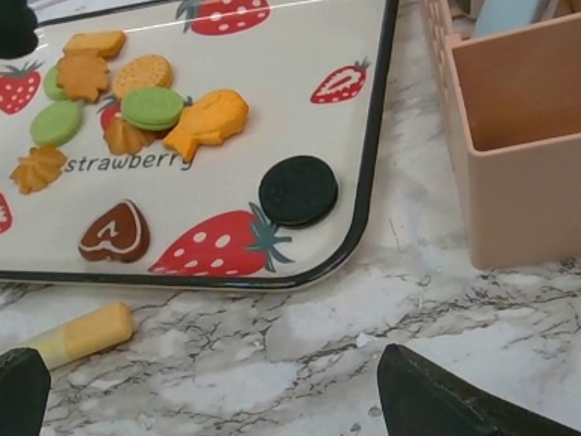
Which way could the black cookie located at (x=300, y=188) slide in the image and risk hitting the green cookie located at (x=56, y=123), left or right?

left

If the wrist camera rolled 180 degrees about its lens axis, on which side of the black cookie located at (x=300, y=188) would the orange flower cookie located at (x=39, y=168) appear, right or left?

right

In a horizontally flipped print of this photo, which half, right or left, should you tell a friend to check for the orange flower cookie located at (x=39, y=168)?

right

